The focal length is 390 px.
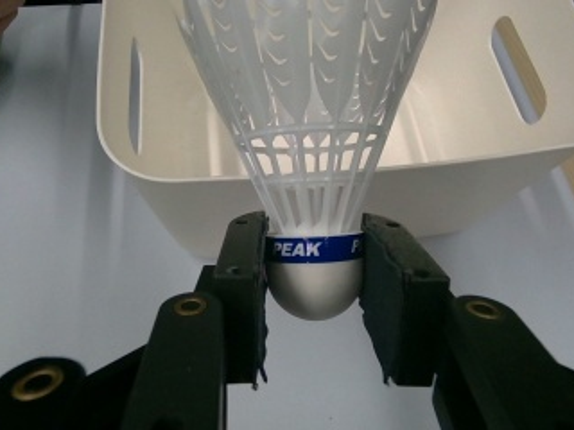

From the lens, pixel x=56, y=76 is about 36.0 centimeters away.
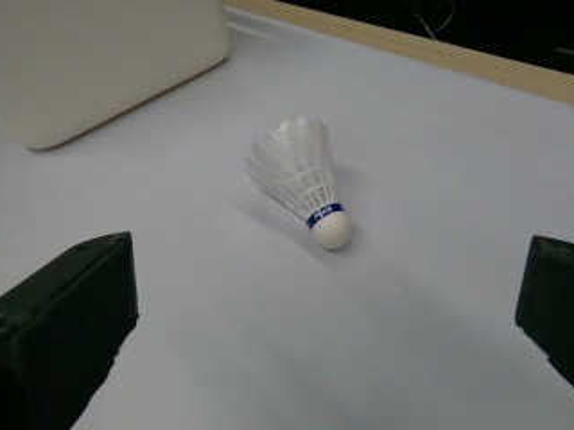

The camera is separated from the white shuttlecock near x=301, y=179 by 24.1 centimeters.
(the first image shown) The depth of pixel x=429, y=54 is 34.4 centimeters.
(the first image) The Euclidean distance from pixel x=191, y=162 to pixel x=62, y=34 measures 20.3 centimeters.
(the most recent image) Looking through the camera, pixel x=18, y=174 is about 33.4 centimeters away.
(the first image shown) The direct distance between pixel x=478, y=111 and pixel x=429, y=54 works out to 7.7 centimeters.
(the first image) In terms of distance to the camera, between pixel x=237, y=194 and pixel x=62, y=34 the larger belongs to pixel x=62, y=34.
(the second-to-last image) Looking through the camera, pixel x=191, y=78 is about 33.4 centimeters away.
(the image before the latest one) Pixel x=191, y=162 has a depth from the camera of 32.5 centimeters.
